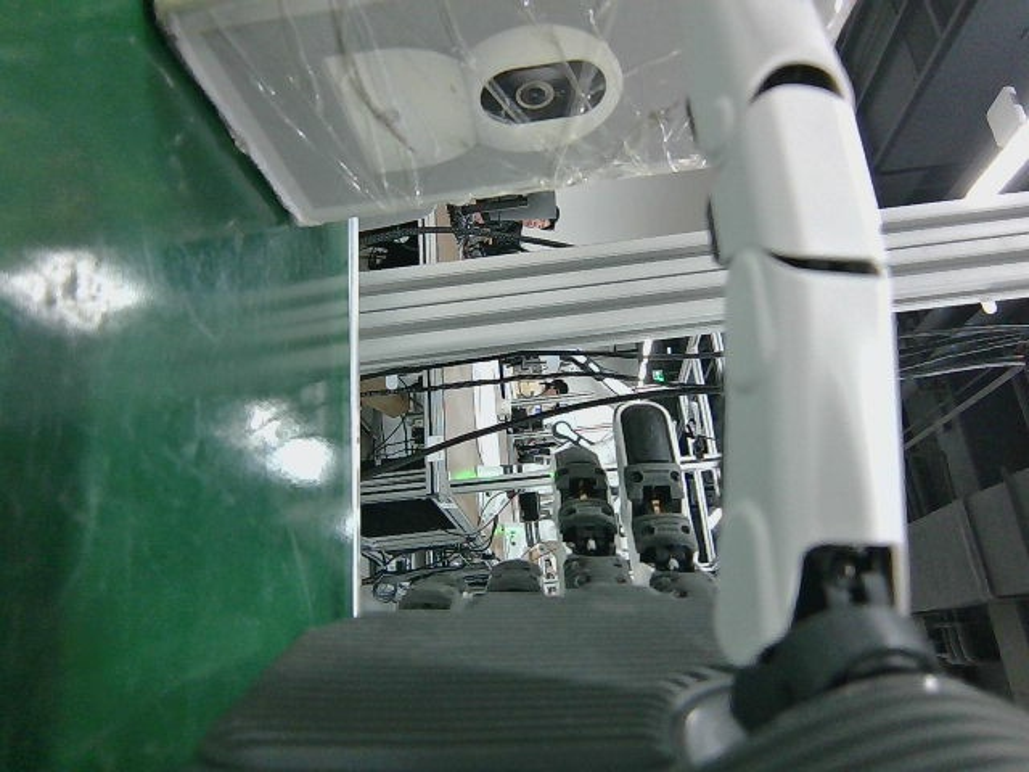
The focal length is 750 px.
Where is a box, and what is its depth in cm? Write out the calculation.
Location: (467, 95)
Opposite edges: (219, 111), (674, 111)
Size in pixels = 674 - 219 = 455 px
True size ≈ 12.8 cm
Depth = focal length × true size / size in pixels = 750 × 12.8 / 455 = 21.1 cm
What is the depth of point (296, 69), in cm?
19.5
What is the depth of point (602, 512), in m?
0.226
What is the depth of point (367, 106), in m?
0.209
